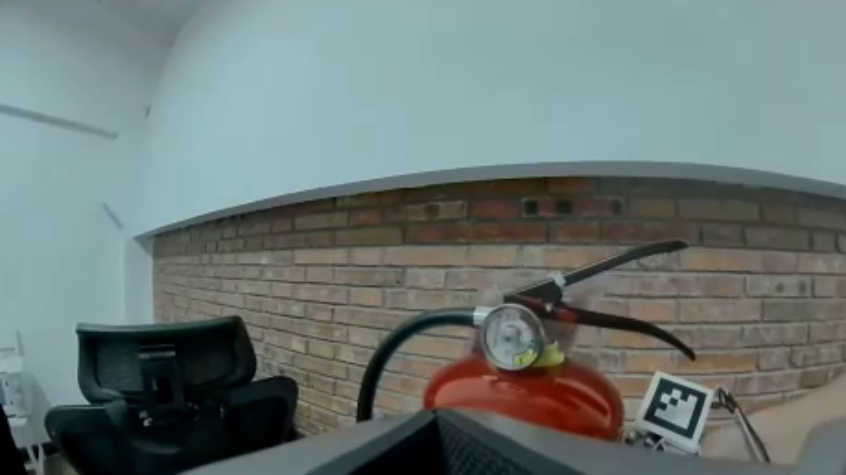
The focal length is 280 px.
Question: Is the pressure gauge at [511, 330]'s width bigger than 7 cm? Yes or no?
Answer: No.

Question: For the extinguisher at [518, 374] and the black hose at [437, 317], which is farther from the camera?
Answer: The black hose.

